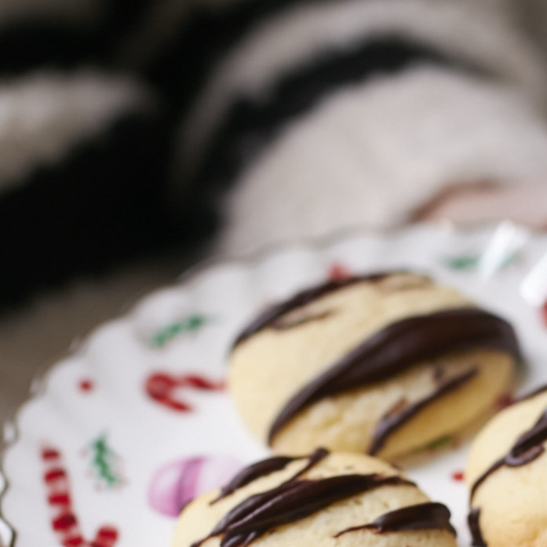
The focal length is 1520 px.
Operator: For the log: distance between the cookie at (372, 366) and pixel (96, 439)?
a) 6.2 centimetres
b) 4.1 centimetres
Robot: a
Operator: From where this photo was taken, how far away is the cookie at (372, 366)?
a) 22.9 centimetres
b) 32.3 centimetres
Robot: b
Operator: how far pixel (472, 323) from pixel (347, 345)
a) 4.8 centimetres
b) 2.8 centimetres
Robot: b
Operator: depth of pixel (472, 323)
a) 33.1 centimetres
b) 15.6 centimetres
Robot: a
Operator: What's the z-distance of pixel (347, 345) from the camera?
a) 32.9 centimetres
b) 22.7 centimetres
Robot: a
